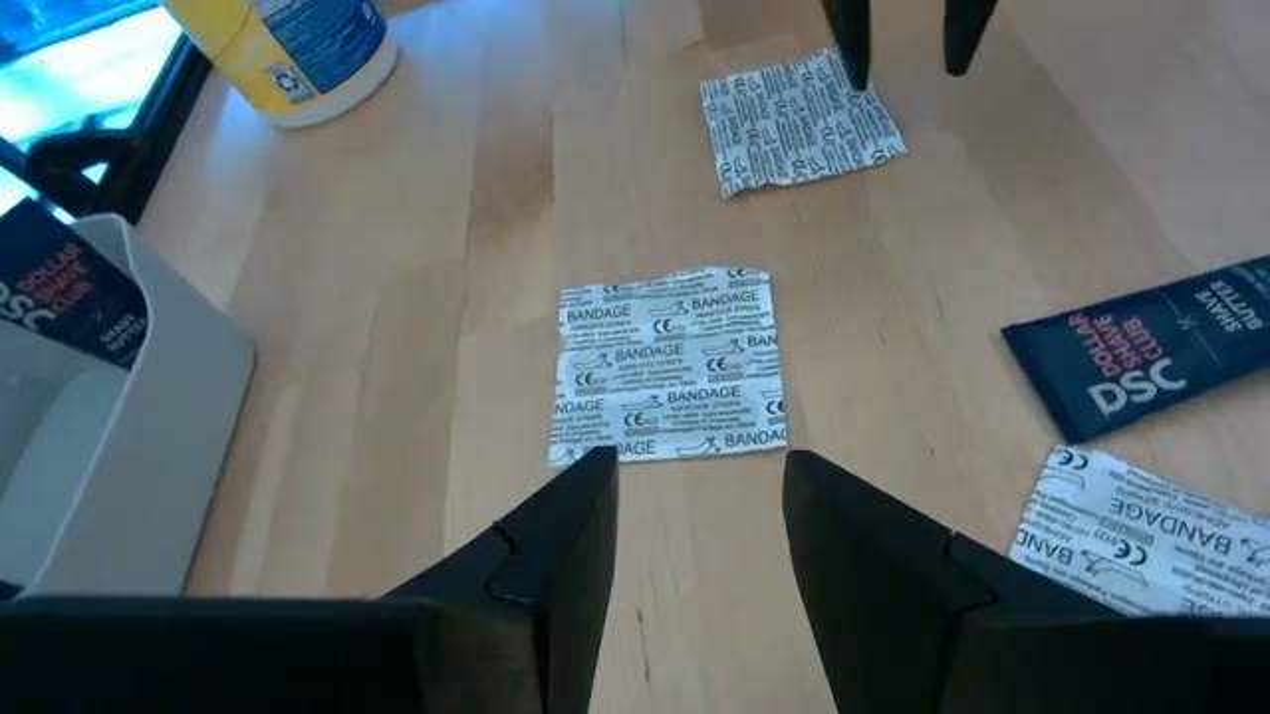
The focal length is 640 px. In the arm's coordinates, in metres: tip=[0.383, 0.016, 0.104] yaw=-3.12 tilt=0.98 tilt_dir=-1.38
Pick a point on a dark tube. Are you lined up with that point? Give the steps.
Dark tube: pixel (1118, 357)
Spot straight below the gripper: (763, 626)
Gap right in the picture ≈ 0.122 m
Gap up in the picture ≈ 0.070 m
Picture right, in the arm's axes = (cos(yaw), sin(yaw)) = (cos(-3.12), sin(-3.12)) = (-1.000, -0.022)
Picture up, in the arm's axes = (-sin(yaw), cos(yaw)) = (0.022, -1.000)
Move = gap right × picture right + gap up × picture up = 0.122 × (-1.000, -0.022) + 0.070 × (0.022, -1.000) = (-0.120, -0.073) m
Target = tip + move = (0.383, 0.016) + (-0.120, -0.073) = (0.263, -0.057) m
Length of the move = √((-0.120)² + (-0.073)²) = 0.140 m
Lined up (within 0.02 m)? 0.140 ≥ 0.02, so no
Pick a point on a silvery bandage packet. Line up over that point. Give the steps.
Silvery bandage packet: pixel (804, 129)
Spot straight below the gripper: (763, 626)
Gap right in the picture ≈ 0.045 m
Gap up in the picture ≈ 0.220 m
Picture right, in the arm's axes = (cos(yaw), sin(yaw)) = (cos(-3.12), sin(-3.12)) = (-1.000, -0.022)
Picture up, in the arm's axes = (-sin(yaw), cos(yaw)) = (0.022, -1.000)
Move = gap right × picture right + gap up × picture up = 0.045 × (-1.000, -0.022) + 0.220 × (0.022, -1.000) = (-0.040, -0.221) m
Target = tip + move = (0.383, 0.016) + (-0.040, -0.221) = (0.343, -0.205) m
Length of the move = √((-0.040)² + (-0.221)²) = 0.225 m
Already lined up (within 0.02 m)? 0.225 ≥ 0.02, so no
